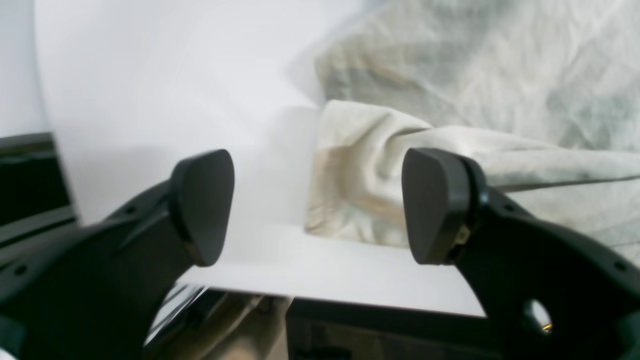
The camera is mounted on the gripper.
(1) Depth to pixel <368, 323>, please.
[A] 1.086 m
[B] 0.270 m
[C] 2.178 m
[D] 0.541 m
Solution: D
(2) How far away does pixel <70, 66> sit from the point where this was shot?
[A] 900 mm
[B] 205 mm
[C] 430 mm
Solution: B
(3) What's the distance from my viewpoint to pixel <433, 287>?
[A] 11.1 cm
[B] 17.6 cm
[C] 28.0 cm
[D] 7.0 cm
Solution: B
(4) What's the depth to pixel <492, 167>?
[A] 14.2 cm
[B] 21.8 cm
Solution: A
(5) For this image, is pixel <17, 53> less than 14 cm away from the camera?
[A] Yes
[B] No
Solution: B
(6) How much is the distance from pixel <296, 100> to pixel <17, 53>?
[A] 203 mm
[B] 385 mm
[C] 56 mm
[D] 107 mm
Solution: B
